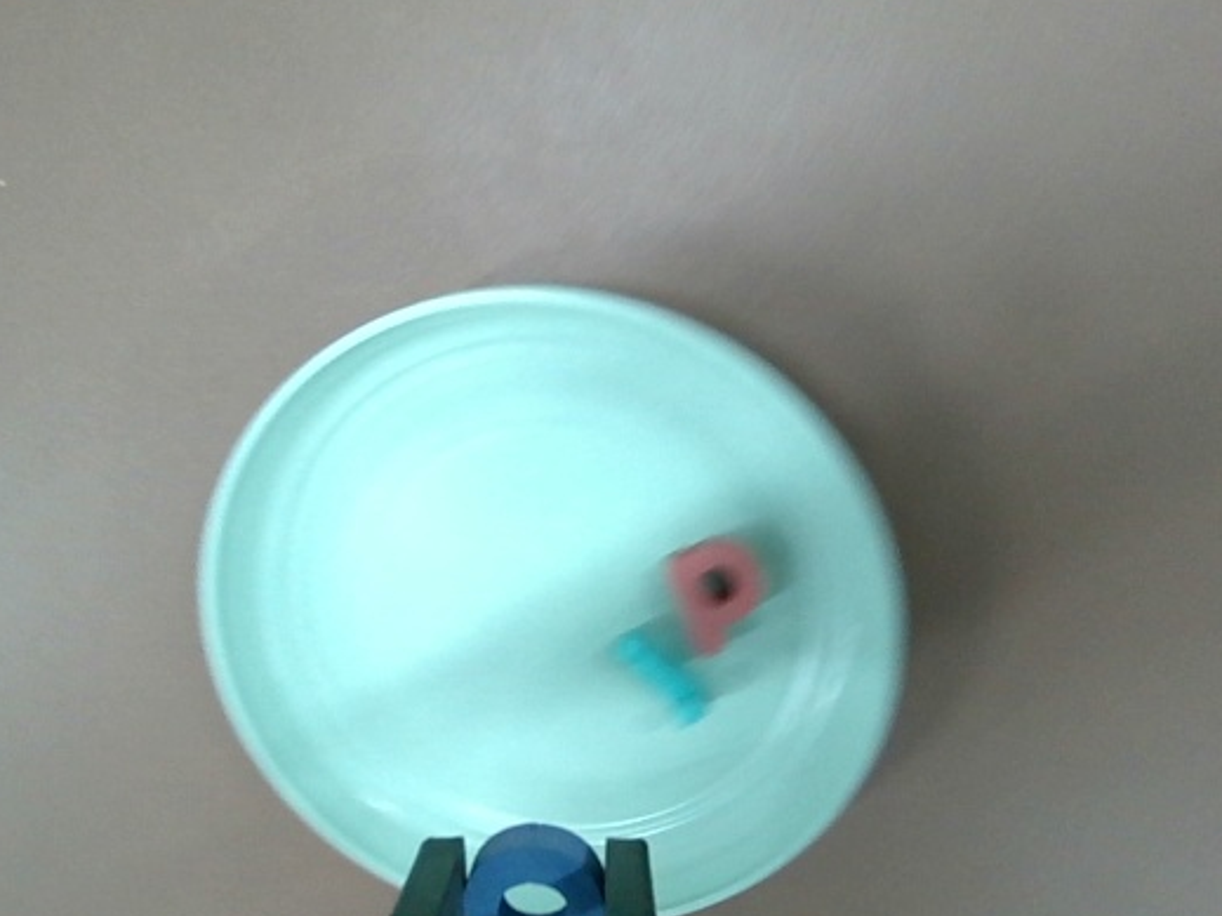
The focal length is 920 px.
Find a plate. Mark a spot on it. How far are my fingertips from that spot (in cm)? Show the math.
Where the fingertips would meet: pixel (531, 890), depth ~ 16.4 cm
Plate: pixel (457, 505), depth ~ 26.5 cm
Ahead = object depth - fingertip depth = 26.5 - 16.4 = 10.1 cm
Right of the fingertips ~ -2.8 cm
Down from the fingertips ~ -7.4 cm
Distance = sqrt(ahead**2 + right**2 + down**2) = sqrt(10.1**2 + (-2.8)**2 + (-7.4)**2) = 12.8 cm
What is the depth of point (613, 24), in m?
0.225
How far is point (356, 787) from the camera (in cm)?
28.7
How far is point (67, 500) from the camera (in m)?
0.286
